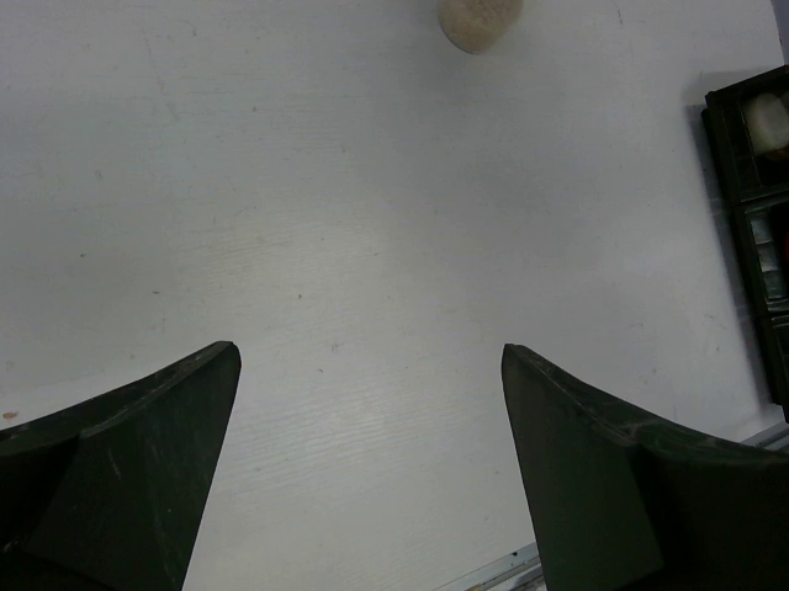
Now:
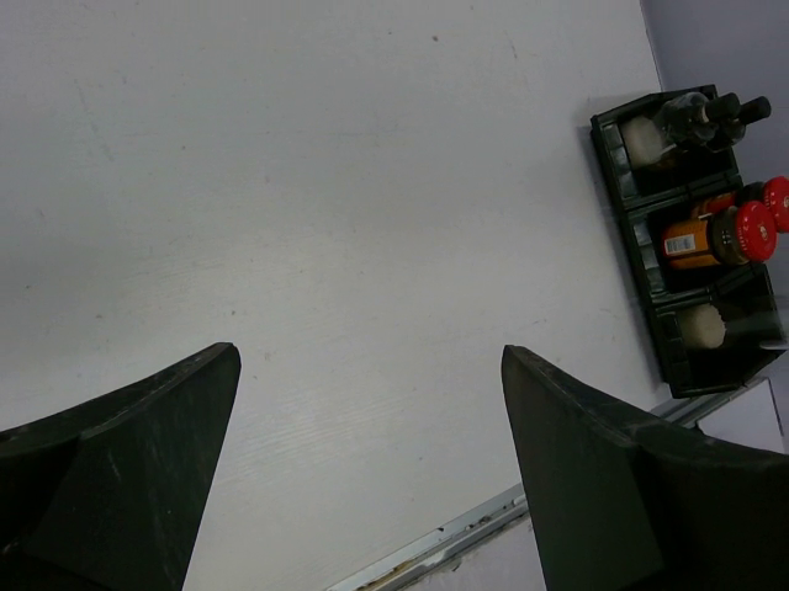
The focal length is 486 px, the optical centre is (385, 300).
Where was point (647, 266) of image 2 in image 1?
[765, 268]
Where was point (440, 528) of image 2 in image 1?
[514, 553]
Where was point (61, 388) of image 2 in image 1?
[112, 369]
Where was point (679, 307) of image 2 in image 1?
out of view
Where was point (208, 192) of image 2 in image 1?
[279, 160]
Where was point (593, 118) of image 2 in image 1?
[709, 95]
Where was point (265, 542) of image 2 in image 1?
[323, 555]
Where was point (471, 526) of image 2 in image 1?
hidden
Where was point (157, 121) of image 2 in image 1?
[227, 79]
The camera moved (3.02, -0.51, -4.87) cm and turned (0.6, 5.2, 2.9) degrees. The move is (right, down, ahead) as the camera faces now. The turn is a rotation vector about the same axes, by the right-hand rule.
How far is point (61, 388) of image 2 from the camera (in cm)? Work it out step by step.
Match in image 1: (112, 369)
Lens distortion: small
With the camera's turn undone = (112, 369) rotated by (-0.6, -5.2, -2.9) degrees = (54, 394)
Disparity in x = 54 − 61 = -7 px, too small to triangulate
Depth ≈ 33.4 cm
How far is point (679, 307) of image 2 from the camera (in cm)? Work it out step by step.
Match in image 1: out of view, so can't triangulate
Depth ≈ 57.4 cm
